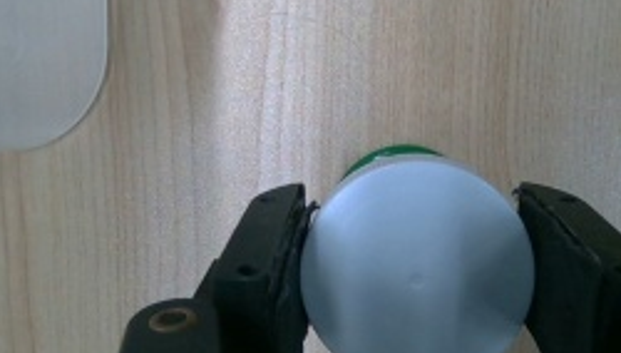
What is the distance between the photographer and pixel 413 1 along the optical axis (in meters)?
0.136

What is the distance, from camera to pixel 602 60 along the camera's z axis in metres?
0.132

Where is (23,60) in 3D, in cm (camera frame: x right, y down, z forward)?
(-7.6, -3.1, 15.1)

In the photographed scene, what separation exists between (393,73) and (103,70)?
0.252 ft

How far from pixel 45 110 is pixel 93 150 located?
0.016 m

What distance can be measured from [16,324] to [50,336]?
11mm

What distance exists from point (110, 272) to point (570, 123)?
131 mm

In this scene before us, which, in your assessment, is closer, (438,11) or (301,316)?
(301,316)

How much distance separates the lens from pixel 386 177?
0.257ft

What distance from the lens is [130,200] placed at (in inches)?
5.98

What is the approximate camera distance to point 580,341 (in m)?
0.070

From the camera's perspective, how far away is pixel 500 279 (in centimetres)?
7.8

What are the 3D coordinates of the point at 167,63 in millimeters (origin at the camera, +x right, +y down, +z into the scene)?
(-37, -29, 146)

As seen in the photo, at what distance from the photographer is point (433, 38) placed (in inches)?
5.38

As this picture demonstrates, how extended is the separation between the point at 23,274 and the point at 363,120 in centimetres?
10.5

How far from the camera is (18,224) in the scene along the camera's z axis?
0.157 m

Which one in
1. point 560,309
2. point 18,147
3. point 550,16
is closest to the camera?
point 560,309

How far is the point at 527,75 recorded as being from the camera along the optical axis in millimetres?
135

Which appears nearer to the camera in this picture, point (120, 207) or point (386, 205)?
point (386, 205)

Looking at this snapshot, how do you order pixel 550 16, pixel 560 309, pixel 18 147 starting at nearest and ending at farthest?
pixel 560 309
pixel 550 16
pixel 18 147

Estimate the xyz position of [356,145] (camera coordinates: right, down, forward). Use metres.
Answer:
(0.012, -0.008, 0.142)

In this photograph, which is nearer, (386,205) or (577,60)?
(386,205)

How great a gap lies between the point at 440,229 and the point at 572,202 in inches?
1.03
